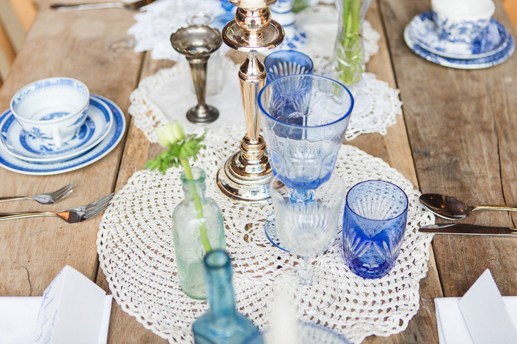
Measured from the camera, the etched blue wine glass located at 303,133 is 0.818 m away.
Of the white crochet placemat located at 224,77 and the small glass vase located at 195,233, the one in front from the camera's view is the small glass vase.
The camera's distance to the surface at 506,130 comes out to 1.059 m.
The range from the camera to the brass candlestick located at 252,79 is 0.900 m.
As for the surface at 78,96 and the surface at 242,22, the farther away is the surface at 78,96.
In this image, the depth of the surface at 496,210 is roughly 0.939 m.
